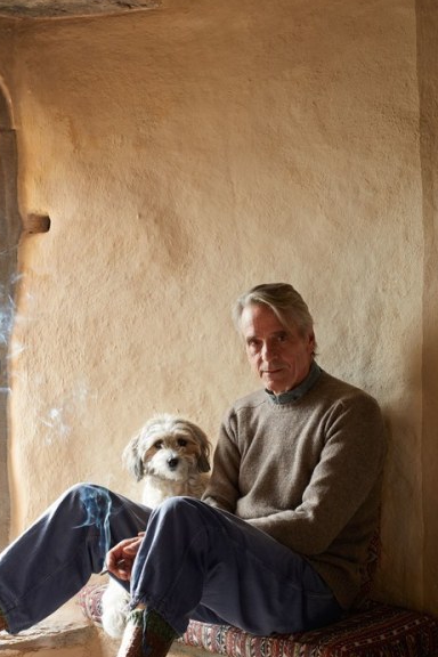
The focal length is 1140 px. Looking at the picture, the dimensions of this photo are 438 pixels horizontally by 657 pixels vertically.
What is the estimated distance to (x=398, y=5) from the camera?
358cm

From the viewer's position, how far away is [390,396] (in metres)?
3.53

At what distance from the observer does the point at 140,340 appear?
415 centimetres

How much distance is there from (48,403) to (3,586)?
127cm

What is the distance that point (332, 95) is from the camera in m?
3.74

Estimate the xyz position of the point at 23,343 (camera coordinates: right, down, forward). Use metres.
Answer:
(-0.74, 0.06, 4.27)

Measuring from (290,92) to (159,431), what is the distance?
48.4 inches

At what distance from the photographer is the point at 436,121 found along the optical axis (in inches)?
137

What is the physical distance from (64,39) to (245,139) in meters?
0.85

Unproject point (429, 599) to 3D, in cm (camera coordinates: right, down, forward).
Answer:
(63, 81, 342)

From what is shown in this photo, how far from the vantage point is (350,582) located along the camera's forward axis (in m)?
3.24

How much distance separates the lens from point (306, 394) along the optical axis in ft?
11.3

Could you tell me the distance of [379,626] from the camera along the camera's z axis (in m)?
3.20

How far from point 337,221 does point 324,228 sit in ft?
0.18

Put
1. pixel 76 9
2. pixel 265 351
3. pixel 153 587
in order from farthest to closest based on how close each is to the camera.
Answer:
pixel 76 9 > pixel 265 351 > pixel 153 587

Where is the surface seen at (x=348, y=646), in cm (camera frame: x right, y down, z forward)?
(34, 83, 299)

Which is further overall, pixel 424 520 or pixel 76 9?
pixel 76 9

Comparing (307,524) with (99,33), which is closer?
(307,524)

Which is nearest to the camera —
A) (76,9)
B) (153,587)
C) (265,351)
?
(153,587)

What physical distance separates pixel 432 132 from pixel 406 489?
3.58ft

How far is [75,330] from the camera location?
4.24m

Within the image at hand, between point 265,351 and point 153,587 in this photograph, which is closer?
point 153,587

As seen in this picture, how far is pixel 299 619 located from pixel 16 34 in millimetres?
2442
